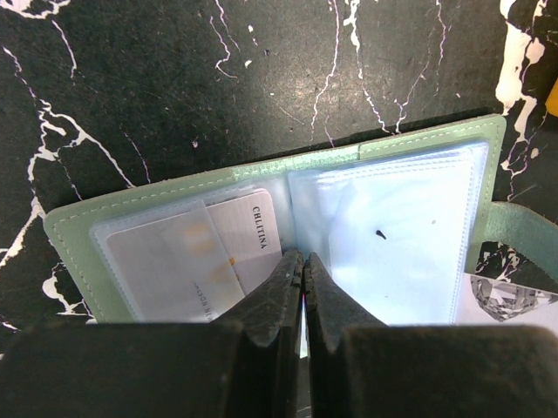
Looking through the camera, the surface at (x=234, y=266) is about 14 cm away.
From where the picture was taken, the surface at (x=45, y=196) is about 12 cm away.
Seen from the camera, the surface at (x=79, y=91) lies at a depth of 11 cm.
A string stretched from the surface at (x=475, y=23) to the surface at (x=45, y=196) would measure 15 cm.
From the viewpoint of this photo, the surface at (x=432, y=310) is 16 cm away.
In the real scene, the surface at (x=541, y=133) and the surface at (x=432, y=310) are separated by 9 cm, point to point.
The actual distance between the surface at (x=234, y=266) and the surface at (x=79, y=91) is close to 7 cm.
